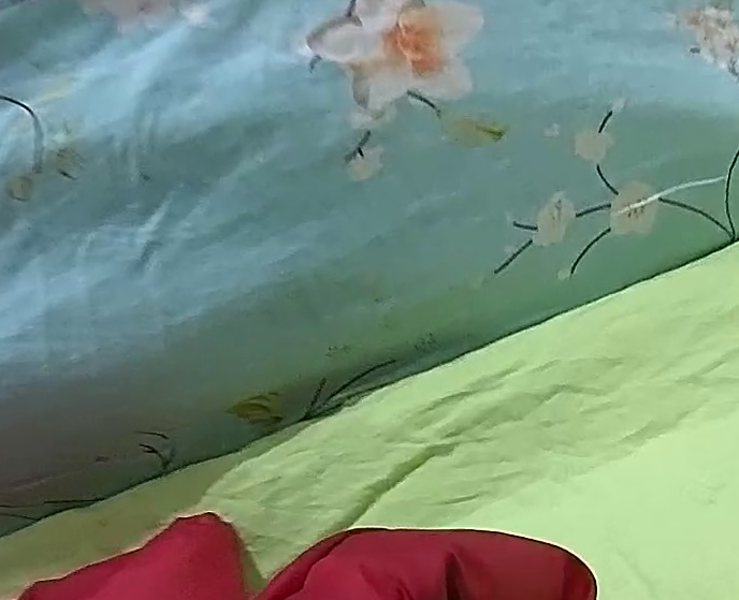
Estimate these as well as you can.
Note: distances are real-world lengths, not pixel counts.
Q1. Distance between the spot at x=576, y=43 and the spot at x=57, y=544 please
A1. 351 mm.

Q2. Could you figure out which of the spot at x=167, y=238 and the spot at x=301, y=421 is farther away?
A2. The spot at x=301, y=421.

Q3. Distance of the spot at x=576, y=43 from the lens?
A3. 278 mm.

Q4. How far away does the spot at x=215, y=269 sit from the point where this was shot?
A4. 262 mm.

